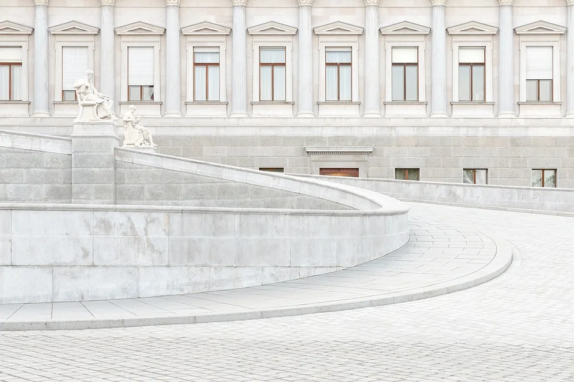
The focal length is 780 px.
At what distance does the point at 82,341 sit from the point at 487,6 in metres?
35.5

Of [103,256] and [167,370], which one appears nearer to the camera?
[167,370]

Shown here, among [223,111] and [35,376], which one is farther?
[223,111]

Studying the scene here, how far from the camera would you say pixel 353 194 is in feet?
73.7

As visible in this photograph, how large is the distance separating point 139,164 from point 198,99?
44.0ft

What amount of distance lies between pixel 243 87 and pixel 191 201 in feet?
46.1

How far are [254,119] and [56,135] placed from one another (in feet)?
32.3

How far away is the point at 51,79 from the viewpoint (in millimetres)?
40062

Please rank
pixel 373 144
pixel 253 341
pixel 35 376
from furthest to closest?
pixel 373 144
pixel 253 341
pixel 35 376

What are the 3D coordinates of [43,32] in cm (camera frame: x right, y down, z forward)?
(-1234, -806, 3975)

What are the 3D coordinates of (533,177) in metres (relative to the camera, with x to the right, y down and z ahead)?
(12.55, -0.68, 39.84)

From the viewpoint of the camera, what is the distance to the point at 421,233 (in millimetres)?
20812

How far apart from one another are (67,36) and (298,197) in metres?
20.2

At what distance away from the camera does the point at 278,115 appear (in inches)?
1583

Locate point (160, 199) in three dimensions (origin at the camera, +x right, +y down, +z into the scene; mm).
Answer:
(-4427, 304, 27406)

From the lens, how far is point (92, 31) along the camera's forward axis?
4000cm

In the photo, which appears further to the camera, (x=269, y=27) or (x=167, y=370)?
(x=269, y=27)

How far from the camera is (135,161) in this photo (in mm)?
27484

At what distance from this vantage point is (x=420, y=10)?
40719 mm

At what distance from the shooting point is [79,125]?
27.0 metres

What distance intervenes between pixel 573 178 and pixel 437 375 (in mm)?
34371

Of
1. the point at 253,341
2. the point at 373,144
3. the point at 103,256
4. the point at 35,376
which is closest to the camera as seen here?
the point at 35,376

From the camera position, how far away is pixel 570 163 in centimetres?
3941
